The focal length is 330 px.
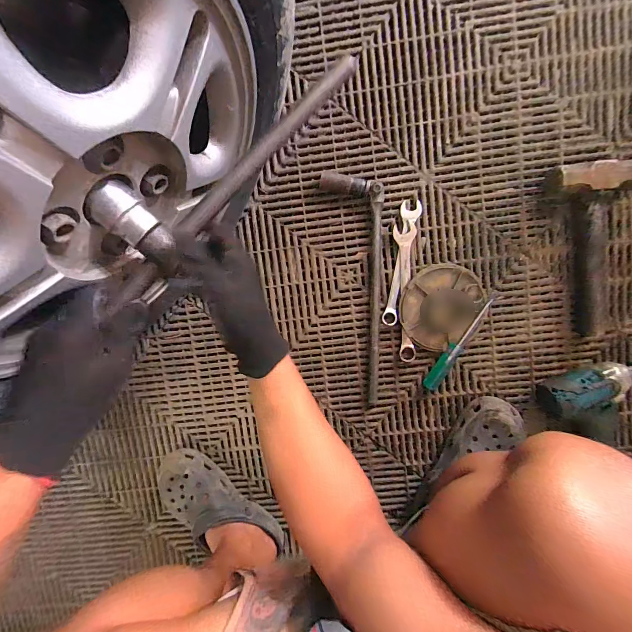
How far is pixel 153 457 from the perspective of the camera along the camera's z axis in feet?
1.977

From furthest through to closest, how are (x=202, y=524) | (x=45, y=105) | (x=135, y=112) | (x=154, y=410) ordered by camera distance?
(x=154, y=410) → (x=202, y=524) → (x=135, y=112) → (x=45, y=105)

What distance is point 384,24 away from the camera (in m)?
0.503

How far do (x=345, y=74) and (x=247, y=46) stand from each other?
0.095m

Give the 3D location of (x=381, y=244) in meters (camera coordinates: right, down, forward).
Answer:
(0.109, -0.118, 0.549)

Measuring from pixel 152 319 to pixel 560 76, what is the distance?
29.44 inches

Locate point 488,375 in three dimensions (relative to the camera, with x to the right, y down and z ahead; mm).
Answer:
(293, 102, 565)

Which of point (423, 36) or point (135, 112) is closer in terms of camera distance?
point (135, 112)

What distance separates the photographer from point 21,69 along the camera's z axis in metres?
0.180

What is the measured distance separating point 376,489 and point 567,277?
47.7 cm

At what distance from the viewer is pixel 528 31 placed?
48.9 cm

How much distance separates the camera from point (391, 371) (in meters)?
0.574

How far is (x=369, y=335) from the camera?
558 mm

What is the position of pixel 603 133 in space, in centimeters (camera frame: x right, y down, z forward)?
(43.3, -27.4, 50.1)

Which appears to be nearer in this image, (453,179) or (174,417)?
(453,179)

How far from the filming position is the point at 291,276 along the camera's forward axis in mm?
567

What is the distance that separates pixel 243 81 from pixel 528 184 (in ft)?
1.454

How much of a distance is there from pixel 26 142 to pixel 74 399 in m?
0.193

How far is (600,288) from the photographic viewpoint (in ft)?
1.747

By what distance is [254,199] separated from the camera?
554mm

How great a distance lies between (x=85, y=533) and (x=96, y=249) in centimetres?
59.9

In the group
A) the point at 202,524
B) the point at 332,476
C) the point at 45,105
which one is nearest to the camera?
the point at 45,105

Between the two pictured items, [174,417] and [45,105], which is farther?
[174,417]
